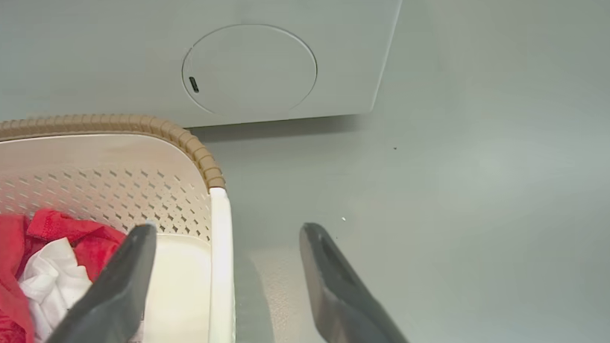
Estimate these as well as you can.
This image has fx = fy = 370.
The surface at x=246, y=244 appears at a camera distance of 32.8 centimetres.
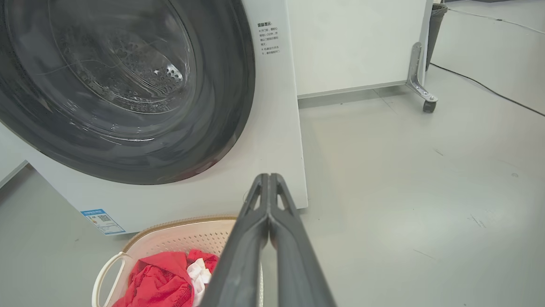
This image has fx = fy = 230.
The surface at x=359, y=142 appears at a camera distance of 86.9 centimetres.
